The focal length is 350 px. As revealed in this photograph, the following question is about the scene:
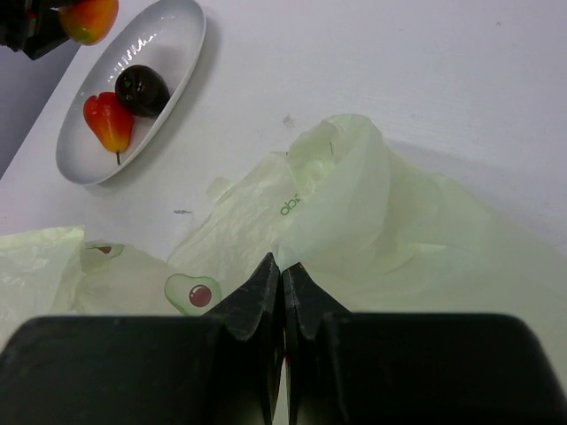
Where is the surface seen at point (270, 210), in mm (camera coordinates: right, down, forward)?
(-10, -1, 363)

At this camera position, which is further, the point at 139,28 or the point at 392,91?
the point at 139,28

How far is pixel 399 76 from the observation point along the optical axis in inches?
14.68

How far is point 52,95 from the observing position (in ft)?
2.02

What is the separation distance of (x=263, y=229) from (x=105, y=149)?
10.80 inches

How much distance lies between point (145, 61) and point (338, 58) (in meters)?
0.30

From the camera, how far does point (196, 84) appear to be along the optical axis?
0.49 meters

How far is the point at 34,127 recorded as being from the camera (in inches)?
23.93

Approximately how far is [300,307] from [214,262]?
0.29m

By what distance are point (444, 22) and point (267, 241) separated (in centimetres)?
30.2

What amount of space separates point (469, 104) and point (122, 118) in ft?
1.38

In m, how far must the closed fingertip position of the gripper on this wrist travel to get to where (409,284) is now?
0.17

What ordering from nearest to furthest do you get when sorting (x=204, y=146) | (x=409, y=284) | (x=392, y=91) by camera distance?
1. (x=409, y=284)
2. (x=392, y=91)
3. (x=204, y=146)

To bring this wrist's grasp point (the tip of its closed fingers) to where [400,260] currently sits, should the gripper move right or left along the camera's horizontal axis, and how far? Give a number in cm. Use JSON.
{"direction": "right", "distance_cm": 9.6}

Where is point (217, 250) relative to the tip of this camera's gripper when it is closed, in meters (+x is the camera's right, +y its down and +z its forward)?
(-0.067, 0.021, 0.223)

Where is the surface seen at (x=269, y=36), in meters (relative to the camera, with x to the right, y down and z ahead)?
(-0.014, -0.233, 0.464)

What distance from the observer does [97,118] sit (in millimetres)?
459

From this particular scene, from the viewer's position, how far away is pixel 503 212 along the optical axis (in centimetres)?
29.4

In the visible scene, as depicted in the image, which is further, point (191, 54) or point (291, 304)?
point (191, 54)

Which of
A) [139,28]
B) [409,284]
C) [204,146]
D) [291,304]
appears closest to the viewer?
[291,304]

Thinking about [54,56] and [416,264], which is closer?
[416,264]

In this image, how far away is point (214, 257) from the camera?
0.37 metres

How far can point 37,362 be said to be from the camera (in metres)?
0.03

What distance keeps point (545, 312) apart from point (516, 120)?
170 mm

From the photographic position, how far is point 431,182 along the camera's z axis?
12.31 inches

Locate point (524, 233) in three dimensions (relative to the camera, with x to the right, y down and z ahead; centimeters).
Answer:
(19.7, 1.8, 27.9)

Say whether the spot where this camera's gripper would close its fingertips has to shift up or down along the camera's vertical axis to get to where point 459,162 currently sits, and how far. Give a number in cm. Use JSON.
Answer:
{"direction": "up", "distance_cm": 6.6}
